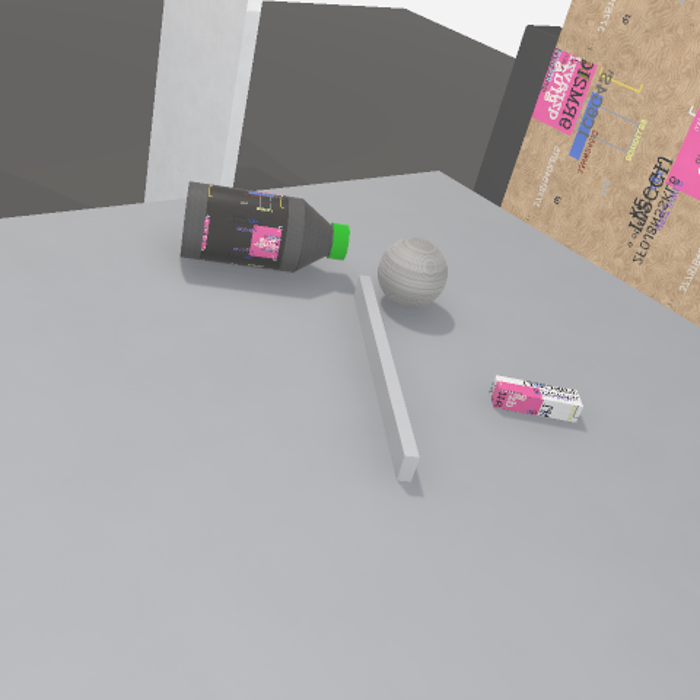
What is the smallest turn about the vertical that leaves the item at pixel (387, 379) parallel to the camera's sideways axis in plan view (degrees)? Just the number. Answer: 83
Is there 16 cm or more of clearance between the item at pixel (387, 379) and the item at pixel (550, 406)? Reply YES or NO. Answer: NO
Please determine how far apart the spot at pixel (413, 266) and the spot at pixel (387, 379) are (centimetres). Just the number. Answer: 13
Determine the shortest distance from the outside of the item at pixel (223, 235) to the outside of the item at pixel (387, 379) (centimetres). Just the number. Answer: 2
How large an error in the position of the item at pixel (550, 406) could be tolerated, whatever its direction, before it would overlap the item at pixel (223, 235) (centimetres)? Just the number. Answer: 17
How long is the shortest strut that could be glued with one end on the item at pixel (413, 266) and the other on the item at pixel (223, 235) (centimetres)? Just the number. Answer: 3
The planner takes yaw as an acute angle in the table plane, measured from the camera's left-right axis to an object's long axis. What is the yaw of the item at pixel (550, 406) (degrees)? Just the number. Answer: 0
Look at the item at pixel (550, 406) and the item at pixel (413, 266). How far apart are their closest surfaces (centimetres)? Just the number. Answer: 10
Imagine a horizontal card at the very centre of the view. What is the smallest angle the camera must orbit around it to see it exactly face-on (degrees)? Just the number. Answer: 58
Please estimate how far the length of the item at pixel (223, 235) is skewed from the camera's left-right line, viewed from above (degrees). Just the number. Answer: 7
